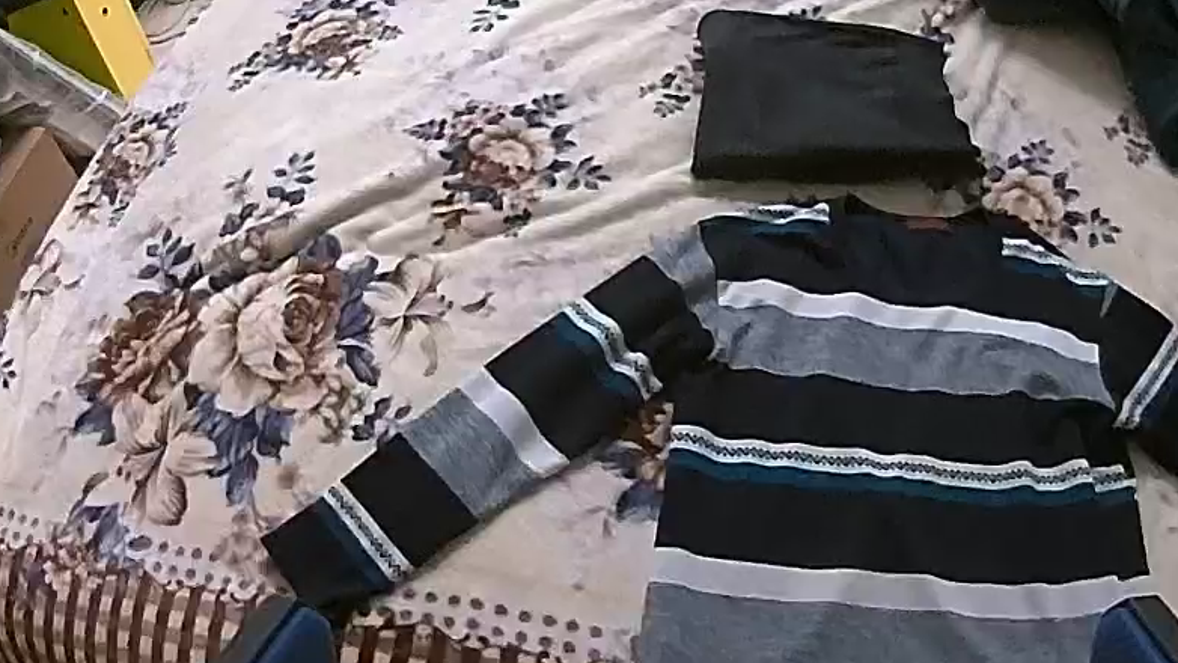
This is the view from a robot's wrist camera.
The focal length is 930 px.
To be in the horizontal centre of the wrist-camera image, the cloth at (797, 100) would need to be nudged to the left.
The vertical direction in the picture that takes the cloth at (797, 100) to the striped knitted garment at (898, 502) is down.
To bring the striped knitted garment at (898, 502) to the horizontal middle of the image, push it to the left.
